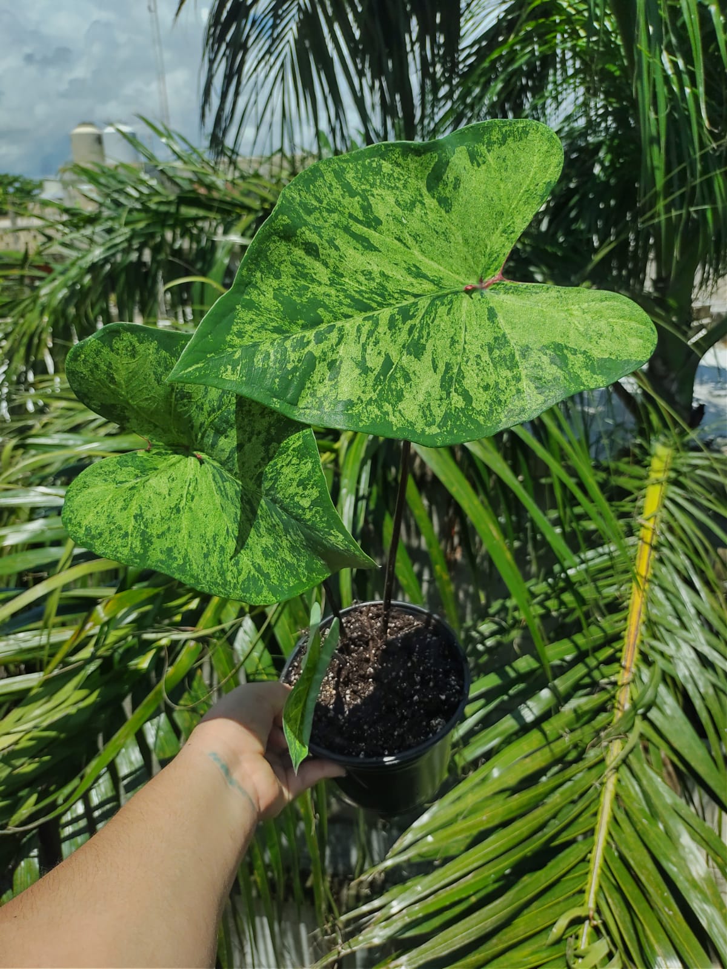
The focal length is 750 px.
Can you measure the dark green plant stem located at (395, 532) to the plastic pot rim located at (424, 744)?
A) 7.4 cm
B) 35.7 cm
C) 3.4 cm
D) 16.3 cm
D)
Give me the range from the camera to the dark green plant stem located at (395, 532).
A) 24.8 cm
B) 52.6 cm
B)
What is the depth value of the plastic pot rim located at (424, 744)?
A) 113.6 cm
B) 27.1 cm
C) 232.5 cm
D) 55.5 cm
D)
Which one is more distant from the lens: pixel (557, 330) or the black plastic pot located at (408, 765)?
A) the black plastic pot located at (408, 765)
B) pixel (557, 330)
A)
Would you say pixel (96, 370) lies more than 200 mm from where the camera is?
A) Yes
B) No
A)
